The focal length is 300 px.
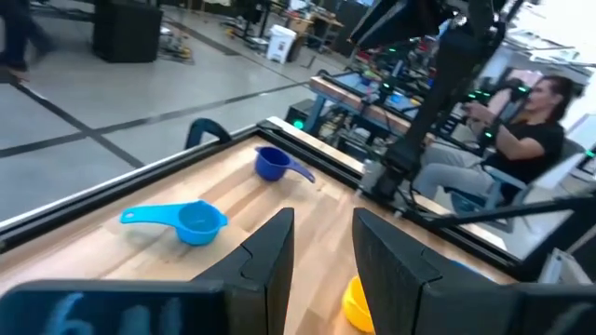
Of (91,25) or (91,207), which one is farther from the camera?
(91,25)

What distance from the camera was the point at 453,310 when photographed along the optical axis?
0.050m

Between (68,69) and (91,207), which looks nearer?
(91,207)

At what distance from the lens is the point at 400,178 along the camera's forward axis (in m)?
0.724

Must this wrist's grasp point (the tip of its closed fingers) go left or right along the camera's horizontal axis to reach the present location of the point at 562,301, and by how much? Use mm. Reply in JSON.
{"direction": "right", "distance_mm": 22}

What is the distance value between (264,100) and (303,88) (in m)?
1.323

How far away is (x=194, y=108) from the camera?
2.836 m

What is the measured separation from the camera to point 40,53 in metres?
2.581

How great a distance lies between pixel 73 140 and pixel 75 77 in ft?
3.288

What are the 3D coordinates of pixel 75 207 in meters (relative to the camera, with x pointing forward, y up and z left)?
(0.395, -0.049, 0.296)

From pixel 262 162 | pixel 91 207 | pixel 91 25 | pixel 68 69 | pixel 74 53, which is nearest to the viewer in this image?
pixel 91 207

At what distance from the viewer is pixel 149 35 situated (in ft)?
10.242

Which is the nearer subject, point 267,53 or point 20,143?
point 20,143

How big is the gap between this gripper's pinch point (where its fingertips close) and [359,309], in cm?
34.5

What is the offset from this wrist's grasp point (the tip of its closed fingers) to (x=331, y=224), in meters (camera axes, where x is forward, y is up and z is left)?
(0.493, -0.090, -0.052)

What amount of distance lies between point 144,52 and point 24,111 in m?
1.565

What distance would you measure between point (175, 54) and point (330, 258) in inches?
157.29

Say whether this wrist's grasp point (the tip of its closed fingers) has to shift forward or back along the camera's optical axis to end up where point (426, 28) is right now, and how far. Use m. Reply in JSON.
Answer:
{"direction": "forward", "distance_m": 0.215}

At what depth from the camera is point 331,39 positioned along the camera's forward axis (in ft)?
18.677

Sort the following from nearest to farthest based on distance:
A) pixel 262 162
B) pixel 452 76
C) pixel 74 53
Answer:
pixel 452 76, pixel 262 162, pixel 74 53

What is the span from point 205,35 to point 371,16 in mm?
5621

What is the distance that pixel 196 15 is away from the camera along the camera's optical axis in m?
5.829

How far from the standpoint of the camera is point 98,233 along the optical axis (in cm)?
39.2

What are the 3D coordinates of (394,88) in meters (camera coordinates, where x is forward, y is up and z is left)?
(1.796, 0.485, -0.565)

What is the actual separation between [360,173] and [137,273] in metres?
0.592

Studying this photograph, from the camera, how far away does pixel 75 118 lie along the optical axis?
2024mm

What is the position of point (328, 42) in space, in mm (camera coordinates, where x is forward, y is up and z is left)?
(5686, 2418, -541)
